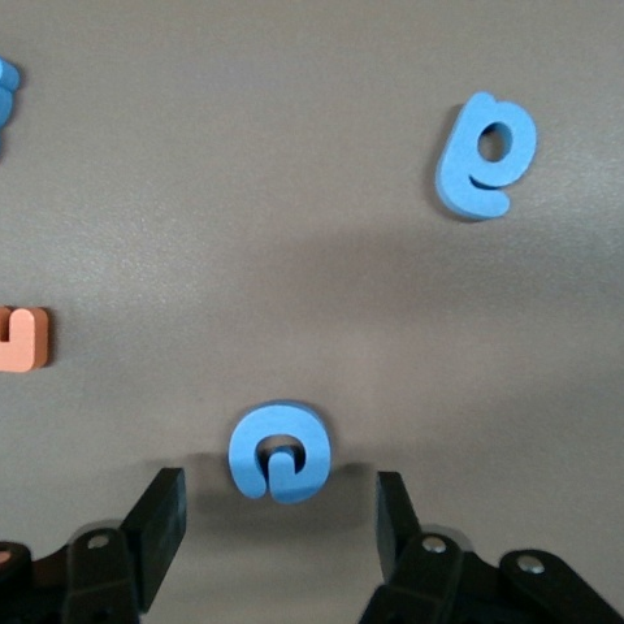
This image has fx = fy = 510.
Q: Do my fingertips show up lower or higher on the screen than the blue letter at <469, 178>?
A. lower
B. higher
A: A
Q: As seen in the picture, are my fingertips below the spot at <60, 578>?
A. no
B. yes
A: A
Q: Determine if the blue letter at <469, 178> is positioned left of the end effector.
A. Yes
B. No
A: B
